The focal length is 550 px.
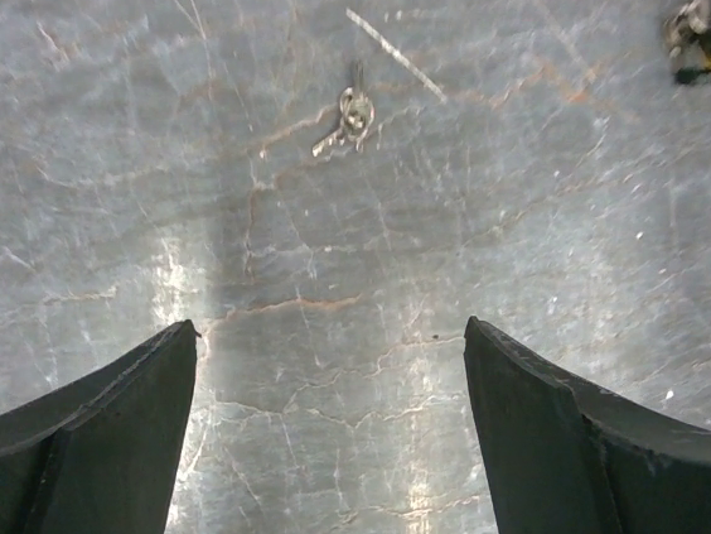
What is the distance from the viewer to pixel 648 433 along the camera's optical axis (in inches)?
2.99

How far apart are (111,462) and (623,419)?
0.270ft

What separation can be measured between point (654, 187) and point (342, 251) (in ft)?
0.615

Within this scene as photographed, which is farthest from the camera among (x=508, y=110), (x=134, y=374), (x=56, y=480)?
(x=508, y=110)

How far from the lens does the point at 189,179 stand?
27.1 cm

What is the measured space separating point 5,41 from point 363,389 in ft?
0.808

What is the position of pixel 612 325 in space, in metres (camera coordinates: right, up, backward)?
(0.147, -0.033, -0.318)

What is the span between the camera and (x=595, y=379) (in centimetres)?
31.8

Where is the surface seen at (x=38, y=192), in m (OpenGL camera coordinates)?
(-0.154, 0.036, -0.258)

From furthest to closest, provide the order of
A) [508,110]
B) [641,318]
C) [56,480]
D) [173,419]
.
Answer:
[641,318] → [508,110] → [173,419] → [56,480]

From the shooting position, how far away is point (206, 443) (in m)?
0.278

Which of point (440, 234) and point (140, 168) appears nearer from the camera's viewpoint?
point (140, 168)

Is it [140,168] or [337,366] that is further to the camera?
[337,366]

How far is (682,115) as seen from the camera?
0.322 meters

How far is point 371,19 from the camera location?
0.936 feet

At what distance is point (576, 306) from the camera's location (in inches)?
12.34

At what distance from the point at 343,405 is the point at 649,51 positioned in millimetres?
265

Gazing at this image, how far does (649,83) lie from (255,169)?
9.08 inches

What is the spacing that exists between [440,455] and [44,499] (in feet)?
0.848

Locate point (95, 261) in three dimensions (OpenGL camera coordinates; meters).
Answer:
(-0.129, 0.003, -0.264)

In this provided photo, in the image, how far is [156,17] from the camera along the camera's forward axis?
265 mm

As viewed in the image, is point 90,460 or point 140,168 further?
point 140,168

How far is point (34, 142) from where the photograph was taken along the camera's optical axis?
257 millimetres
